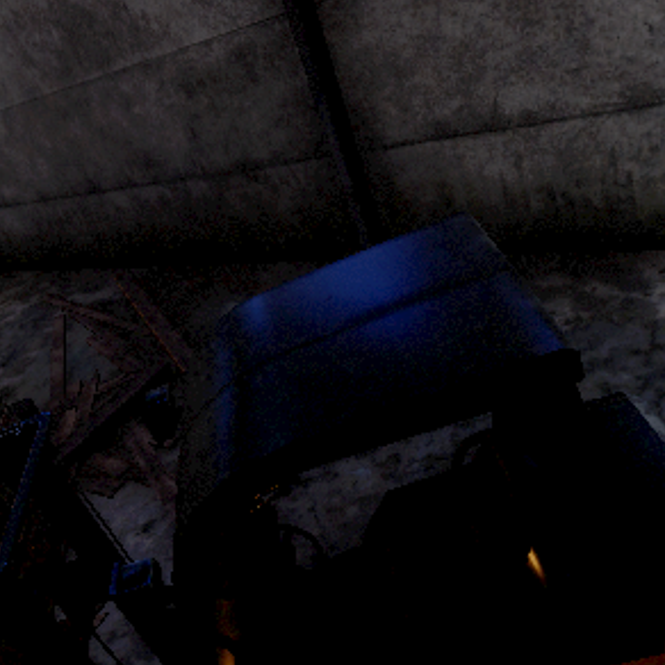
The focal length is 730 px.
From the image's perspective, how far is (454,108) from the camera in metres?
6.80

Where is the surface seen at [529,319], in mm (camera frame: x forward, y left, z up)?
(2176, -526, 13)

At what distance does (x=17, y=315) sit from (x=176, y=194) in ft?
11.6

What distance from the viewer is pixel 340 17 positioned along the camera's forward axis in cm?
683

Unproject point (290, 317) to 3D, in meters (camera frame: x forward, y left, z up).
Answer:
(2.66, 0.17, 0.04)

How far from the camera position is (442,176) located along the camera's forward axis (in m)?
7.23

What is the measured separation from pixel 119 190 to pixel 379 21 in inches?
175

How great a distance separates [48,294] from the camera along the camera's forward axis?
10715 mm

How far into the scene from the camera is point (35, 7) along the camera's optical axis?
8550mm

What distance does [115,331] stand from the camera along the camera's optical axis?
885cm

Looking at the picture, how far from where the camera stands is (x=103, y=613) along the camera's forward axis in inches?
191

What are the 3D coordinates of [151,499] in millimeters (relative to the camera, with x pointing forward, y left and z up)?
(5903, 1557, -1434)

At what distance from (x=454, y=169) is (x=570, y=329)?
1.92 m

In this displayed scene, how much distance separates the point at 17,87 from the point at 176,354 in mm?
4677

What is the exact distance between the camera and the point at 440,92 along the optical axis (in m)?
6.78

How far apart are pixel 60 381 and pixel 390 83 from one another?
186 inches

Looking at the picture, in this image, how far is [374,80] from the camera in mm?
7012
